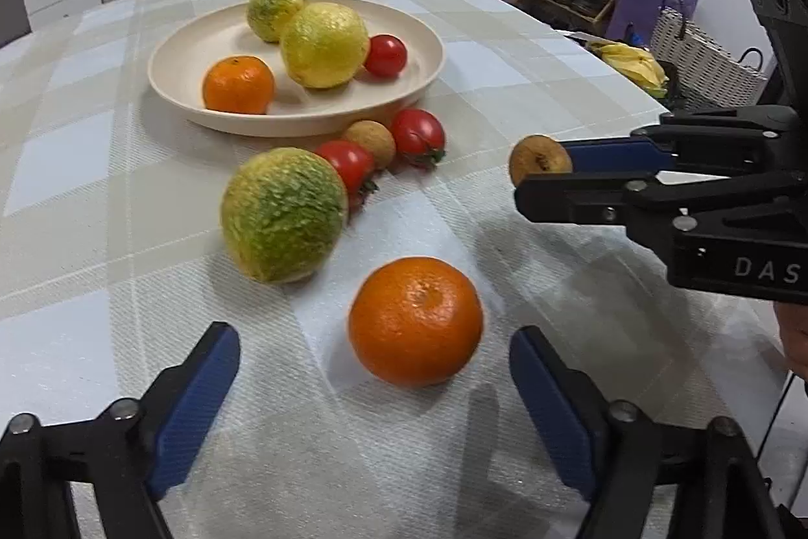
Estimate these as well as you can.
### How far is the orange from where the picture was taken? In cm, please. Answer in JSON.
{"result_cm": 12.5}

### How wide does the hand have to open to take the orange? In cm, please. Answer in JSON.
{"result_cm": 4.6}

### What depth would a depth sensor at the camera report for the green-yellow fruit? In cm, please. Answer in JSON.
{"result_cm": 14.9}

